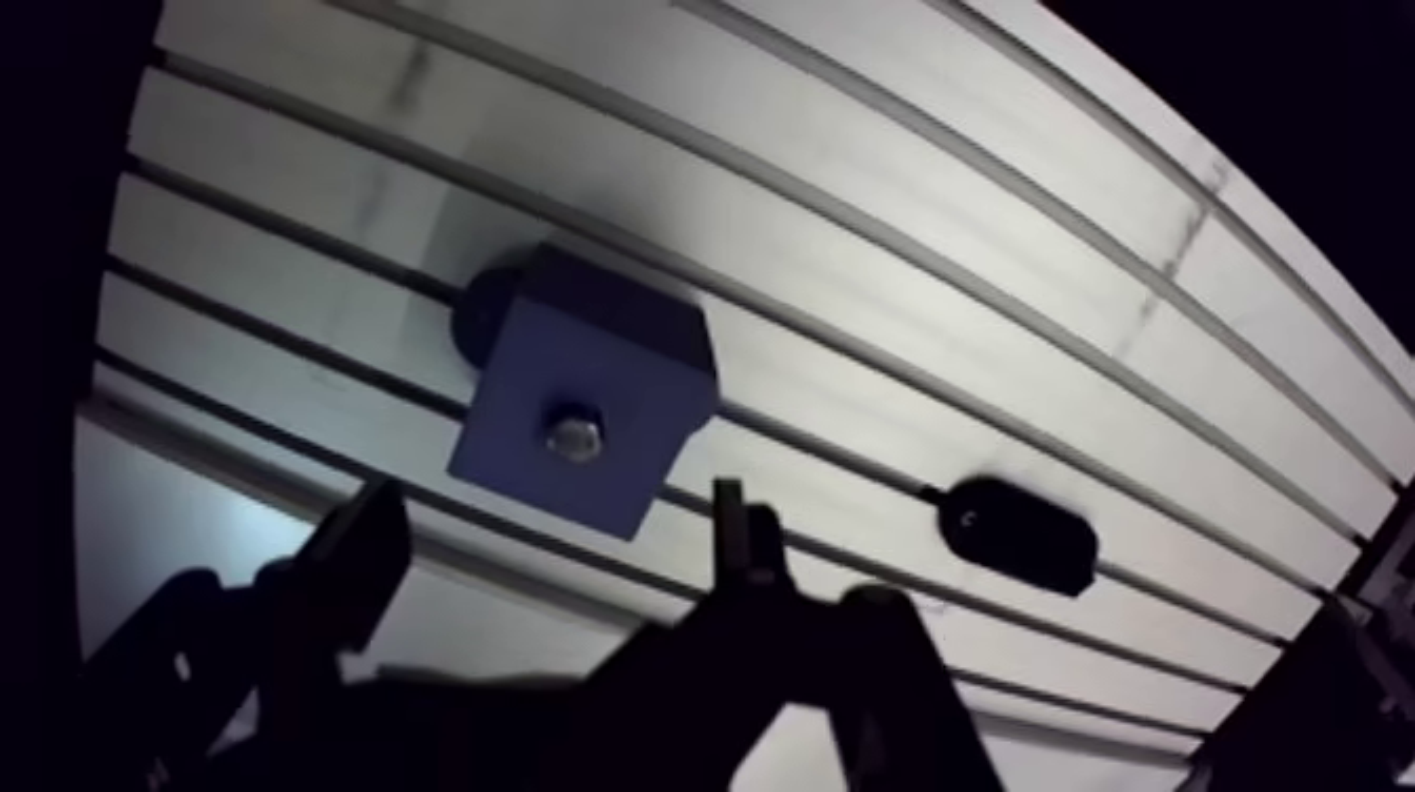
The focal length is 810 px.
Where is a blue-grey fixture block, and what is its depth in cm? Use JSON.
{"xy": [596, 388], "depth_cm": 27.4}
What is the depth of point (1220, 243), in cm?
33.5
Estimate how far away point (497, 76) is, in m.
0.287
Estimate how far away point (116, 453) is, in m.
0.332
